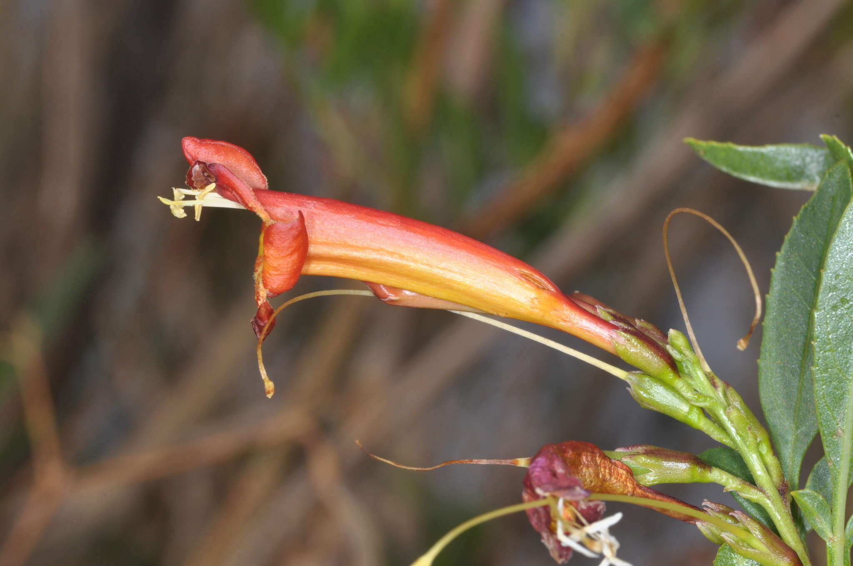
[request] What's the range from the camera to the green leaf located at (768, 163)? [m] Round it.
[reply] 0.13 m
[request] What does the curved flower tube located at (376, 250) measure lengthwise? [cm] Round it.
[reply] 5 cm
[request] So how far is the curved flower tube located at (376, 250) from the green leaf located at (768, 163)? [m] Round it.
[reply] 0.05 m
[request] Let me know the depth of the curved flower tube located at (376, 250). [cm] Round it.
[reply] 11 cm
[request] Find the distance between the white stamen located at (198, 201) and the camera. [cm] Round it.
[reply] 11 cm
